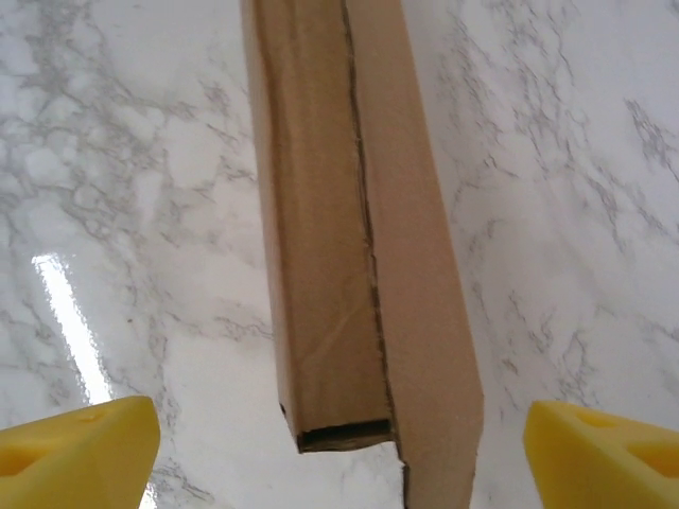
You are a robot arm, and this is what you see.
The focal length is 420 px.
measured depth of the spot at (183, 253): 284 mm.
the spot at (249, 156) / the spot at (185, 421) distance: 186 mm.
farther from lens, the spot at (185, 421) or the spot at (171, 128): The spot at (171, 128).
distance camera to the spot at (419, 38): 354 mm.
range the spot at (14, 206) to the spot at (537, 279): 372 mm.
